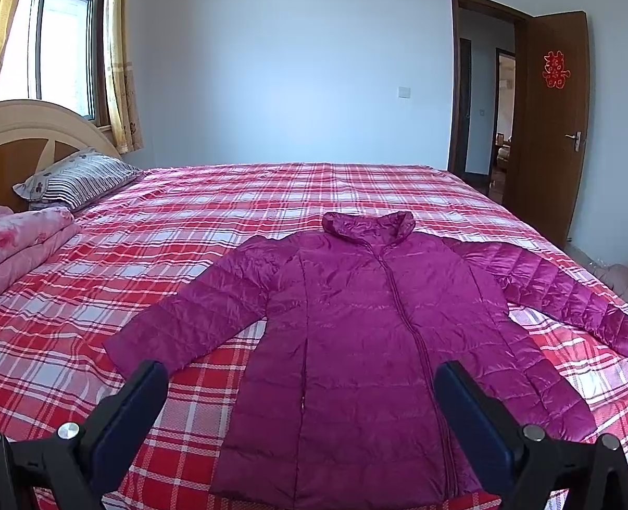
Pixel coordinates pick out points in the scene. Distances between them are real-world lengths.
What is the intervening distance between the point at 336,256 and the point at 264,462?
395mm

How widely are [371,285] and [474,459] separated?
459mm

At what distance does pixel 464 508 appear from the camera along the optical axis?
0.740ft

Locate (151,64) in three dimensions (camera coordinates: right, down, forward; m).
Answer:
(-1.287, -1.573, 2.024)

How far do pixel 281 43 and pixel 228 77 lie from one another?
0.485 metres

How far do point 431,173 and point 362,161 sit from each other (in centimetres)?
114.3

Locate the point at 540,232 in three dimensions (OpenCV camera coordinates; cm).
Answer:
(198.0, -21.7, 229.6)

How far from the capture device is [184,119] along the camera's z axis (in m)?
2.267

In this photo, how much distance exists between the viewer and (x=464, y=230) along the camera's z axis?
810mm

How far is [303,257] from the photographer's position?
0.565 metres

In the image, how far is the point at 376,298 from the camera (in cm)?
49.3

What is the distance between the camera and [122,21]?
134.9 centimetres

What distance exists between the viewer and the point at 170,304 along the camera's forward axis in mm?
478

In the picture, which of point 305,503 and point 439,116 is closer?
point 305,503

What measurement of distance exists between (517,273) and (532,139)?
8.367ft

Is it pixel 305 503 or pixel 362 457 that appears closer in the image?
pixel 305 503

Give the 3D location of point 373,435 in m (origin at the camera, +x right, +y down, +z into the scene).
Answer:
(0.064, 0.186, 0.291)

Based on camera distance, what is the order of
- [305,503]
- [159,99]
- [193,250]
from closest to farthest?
1. [305,503]
2. [193,250]
3. [159,99]

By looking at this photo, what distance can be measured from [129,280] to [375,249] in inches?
20.14

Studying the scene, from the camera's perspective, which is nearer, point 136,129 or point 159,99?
point 136,129

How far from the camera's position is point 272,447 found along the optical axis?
0.280m

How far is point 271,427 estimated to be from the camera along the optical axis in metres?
0.300

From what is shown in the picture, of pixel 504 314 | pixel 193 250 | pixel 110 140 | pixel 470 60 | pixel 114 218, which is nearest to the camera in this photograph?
pixel 504 314
